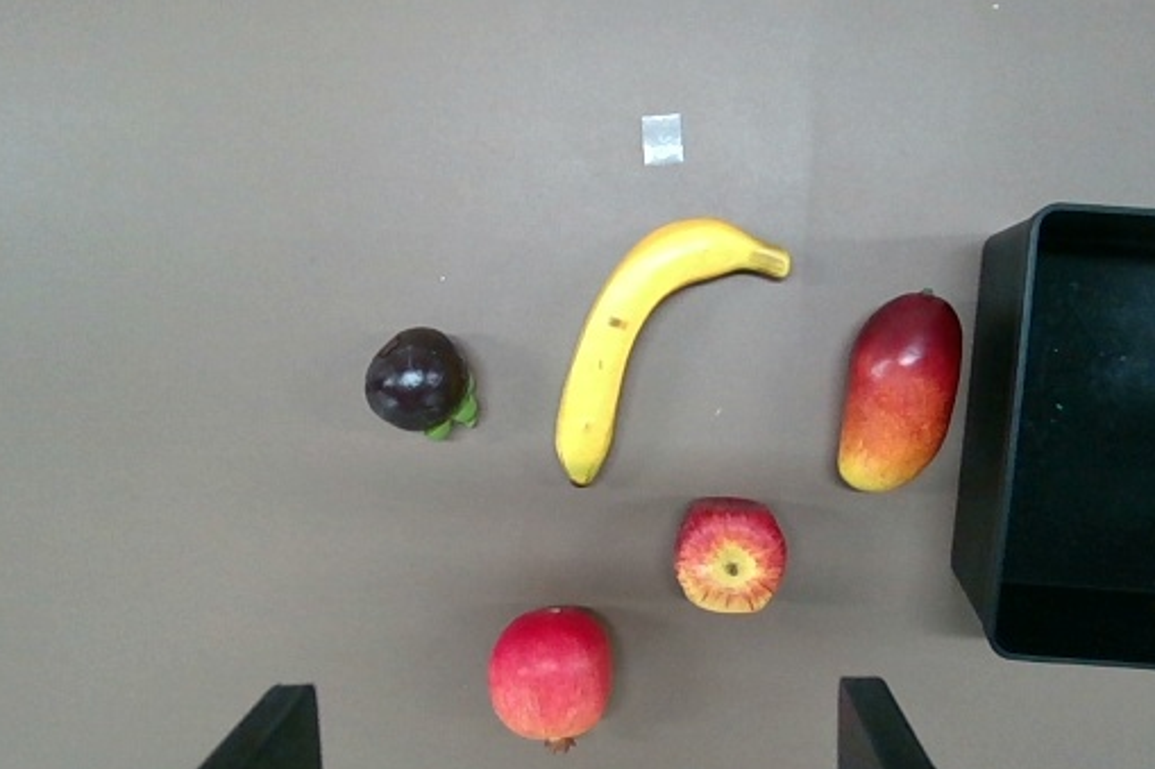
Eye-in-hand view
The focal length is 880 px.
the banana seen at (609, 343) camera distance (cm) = 52.3
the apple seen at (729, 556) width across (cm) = 6.4
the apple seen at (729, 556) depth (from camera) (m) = 0.507
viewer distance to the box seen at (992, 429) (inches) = 19.0
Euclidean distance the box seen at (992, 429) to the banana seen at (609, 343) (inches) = 8.7
